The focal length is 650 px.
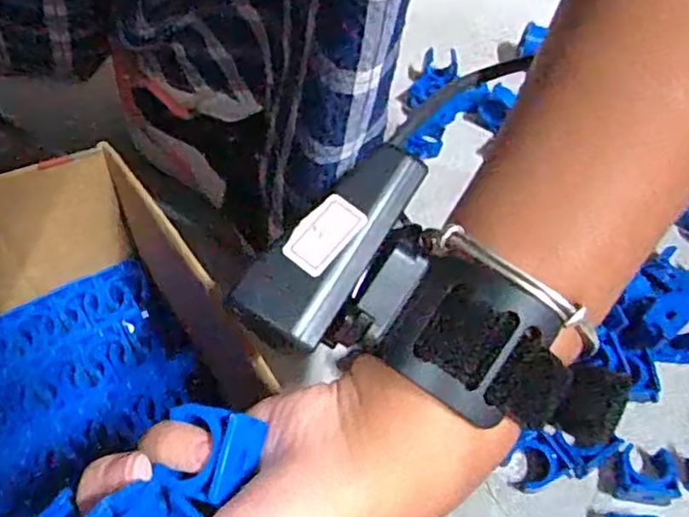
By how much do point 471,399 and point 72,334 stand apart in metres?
0.246

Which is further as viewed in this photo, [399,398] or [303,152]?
[303,152]

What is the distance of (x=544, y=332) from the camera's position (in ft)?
0.560

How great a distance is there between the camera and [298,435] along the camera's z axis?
0.596 ft

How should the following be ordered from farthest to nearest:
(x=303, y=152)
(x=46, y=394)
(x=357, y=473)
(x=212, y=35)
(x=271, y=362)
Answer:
(x=46, y=394) → (x=212, y=35) → (x=271, y=362) → (x=303, y=152) → (x=357, y=473)

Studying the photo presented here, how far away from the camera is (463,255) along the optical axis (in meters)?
0.180

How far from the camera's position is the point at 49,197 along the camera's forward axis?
0.306 metres

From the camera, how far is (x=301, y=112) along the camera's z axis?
0.688 ft

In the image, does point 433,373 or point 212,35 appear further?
point 212,35

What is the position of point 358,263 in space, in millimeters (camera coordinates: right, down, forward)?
(4, 2, 193)

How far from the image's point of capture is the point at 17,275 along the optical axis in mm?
334

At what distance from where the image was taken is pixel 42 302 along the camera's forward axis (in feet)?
1.150

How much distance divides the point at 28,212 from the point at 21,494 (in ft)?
0.436

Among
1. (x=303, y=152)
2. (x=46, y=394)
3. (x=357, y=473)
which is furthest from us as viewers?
(x=46, y=394)

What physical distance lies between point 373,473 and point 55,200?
220mm

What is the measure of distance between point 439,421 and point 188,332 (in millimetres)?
202

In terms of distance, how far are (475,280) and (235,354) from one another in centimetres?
18.8

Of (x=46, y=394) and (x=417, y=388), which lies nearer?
(x=417, y=388)

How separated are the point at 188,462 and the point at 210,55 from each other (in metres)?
0.189

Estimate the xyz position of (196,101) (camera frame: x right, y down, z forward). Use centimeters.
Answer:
(-7.8, -8.1, 34.4)

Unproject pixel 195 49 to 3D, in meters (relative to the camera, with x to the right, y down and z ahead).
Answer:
(-0.068, -0.094, 0.298)

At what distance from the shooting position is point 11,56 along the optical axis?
341mm

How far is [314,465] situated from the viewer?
17.1 centimetres
